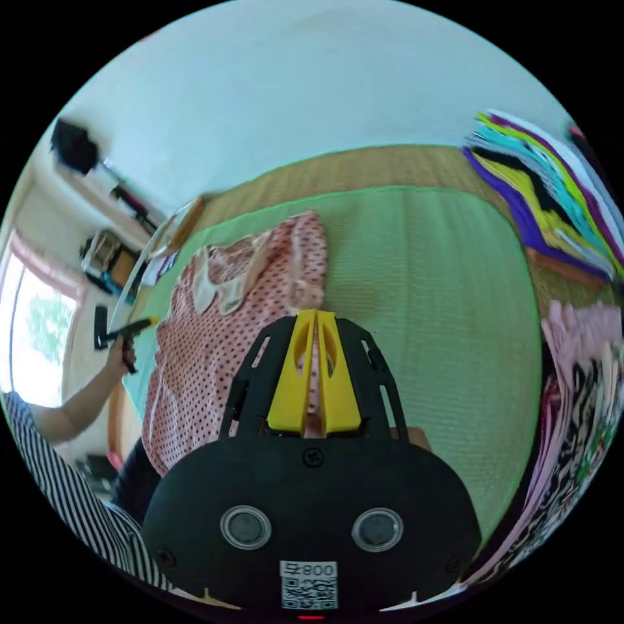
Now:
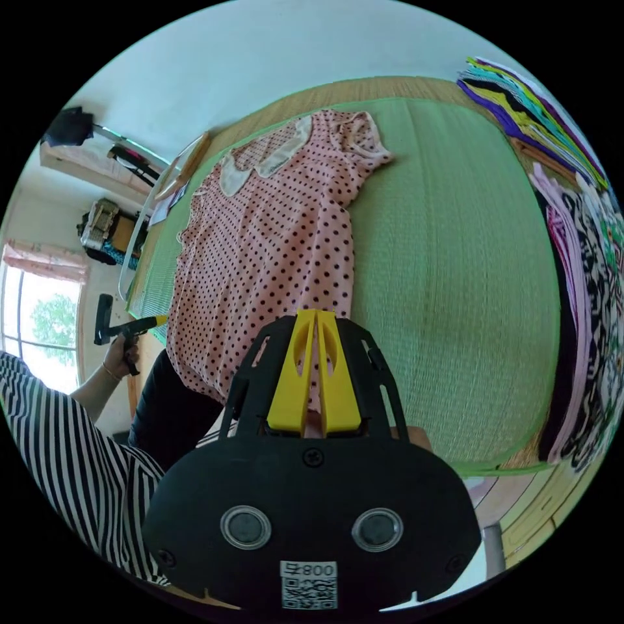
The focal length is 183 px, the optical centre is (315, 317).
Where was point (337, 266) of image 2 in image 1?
hidden
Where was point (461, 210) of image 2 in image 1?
[402, 405]
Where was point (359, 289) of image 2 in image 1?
hidden
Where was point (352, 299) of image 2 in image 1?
hidden
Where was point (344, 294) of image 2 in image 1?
hidden
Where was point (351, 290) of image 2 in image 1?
hidden
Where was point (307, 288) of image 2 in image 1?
hidden
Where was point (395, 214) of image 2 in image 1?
hidden
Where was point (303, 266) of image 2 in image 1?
hidden
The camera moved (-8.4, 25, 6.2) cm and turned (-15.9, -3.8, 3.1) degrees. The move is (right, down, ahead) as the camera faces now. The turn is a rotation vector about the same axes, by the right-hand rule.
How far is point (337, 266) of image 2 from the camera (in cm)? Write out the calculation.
Match in image 1: hidden, so can't triangulate
Depth by eye ≈ 29.7 cm
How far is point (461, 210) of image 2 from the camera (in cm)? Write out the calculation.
Match in image 1: (402, 405)
Lens distortion: too large to triangulate
Depth by eye ≈ 22.8 cm
